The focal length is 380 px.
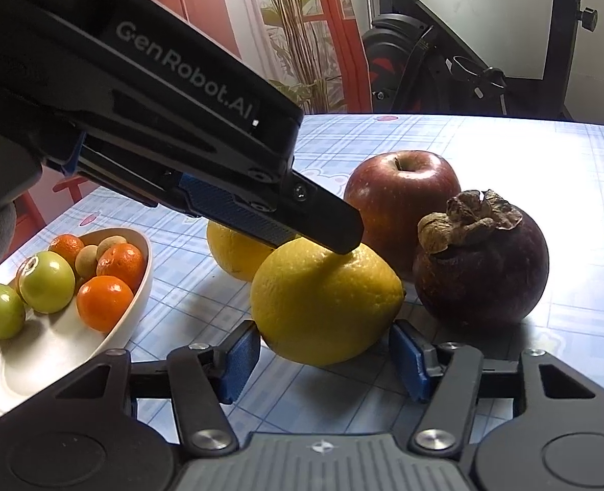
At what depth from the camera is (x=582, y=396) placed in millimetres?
60

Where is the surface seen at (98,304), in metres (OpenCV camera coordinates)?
(-0.122, 0.036, 0.204)

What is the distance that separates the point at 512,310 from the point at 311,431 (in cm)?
9.4

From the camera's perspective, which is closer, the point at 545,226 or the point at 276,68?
the point at 545,226

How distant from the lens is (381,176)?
185 millimetres

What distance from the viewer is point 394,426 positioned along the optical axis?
13.4 centimetres

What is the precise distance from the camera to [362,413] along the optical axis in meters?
0.143

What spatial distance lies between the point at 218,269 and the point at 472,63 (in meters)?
0.785

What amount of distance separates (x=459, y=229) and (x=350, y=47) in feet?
3.498

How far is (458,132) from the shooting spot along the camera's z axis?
344 mm

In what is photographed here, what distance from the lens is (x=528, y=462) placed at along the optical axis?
0.045 m

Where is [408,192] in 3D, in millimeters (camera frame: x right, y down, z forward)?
(50, -25, 175)

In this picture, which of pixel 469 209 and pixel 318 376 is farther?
pixel 318 376

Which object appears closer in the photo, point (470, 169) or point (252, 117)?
point (252, 117)

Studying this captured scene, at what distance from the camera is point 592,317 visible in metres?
0.139

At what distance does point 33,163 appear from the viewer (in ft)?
0.299

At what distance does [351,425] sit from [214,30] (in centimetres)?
96.0
